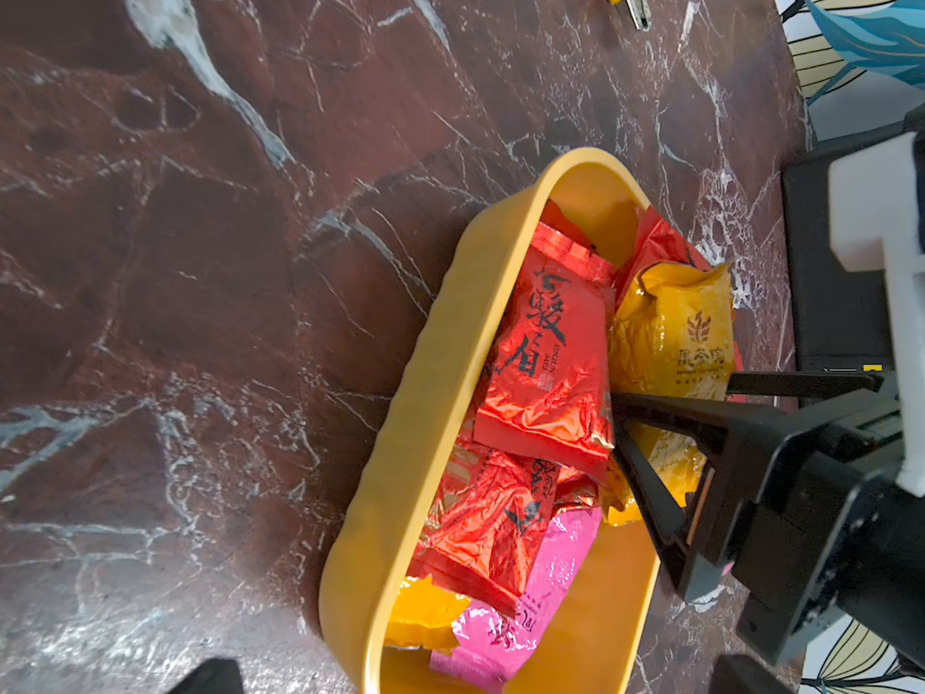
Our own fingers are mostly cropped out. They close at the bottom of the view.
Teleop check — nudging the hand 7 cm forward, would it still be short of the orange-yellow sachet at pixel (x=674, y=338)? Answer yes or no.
Yes.
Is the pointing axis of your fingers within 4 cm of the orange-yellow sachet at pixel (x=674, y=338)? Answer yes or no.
No.
